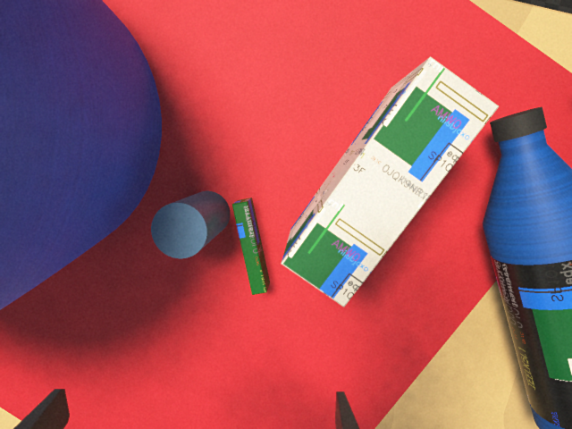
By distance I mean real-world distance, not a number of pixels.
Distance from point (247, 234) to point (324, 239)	3.7 inches
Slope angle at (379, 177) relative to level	0°
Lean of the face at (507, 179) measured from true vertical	22°
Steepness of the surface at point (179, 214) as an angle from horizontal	0°
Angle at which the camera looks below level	80°
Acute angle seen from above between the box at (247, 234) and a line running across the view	79°
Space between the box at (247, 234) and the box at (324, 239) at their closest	1.0 inches
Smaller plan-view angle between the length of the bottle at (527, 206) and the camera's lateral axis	72°
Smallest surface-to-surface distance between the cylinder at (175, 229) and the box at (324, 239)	1.9 inches
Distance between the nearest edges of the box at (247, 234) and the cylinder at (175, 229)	0.3 inches
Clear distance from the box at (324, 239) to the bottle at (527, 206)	1.0 inches
